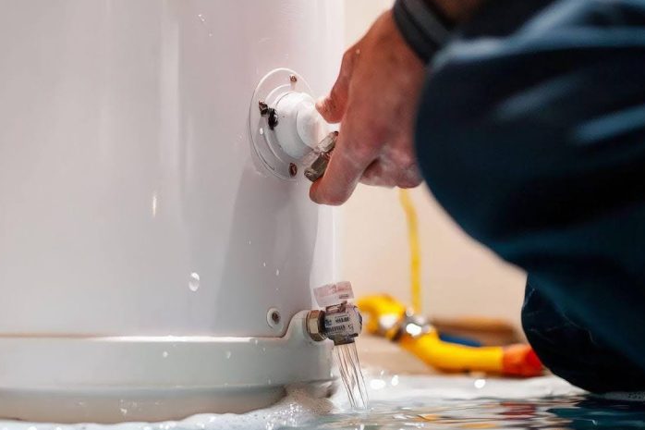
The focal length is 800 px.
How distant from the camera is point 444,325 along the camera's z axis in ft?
4.02

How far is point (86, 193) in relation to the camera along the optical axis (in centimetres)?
48

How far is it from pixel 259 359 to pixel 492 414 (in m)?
0.15

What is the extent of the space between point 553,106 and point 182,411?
0.32 metres

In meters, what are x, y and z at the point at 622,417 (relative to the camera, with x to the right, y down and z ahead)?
(0.18, 0.12, 0.48)

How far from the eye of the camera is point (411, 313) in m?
1.09

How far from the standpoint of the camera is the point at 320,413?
548mm

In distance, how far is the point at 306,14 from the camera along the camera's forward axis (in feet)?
1.95

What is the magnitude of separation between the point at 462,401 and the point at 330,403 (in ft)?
0.37

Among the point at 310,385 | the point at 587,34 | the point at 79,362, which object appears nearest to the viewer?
the point at 587,34

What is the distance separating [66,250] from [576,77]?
0.32 metres

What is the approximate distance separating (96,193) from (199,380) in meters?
0.13

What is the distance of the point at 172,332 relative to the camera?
1.62ft

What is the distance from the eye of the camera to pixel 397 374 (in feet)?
3.28

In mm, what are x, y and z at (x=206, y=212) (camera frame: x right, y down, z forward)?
(-75, -2, 512)

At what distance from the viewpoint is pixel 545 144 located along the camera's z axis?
0.29 metres

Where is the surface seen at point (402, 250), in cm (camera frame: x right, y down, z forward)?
(13, 6, 127)

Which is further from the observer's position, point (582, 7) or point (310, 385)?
point (310, 385)

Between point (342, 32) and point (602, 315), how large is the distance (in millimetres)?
430

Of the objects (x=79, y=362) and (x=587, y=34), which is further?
(x=79, y=362)

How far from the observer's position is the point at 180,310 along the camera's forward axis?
0.50 meters

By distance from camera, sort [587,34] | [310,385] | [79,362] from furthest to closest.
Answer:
[310,385] > [79,362] > [587,34]

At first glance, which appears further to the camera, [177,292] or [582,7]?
[177,292]
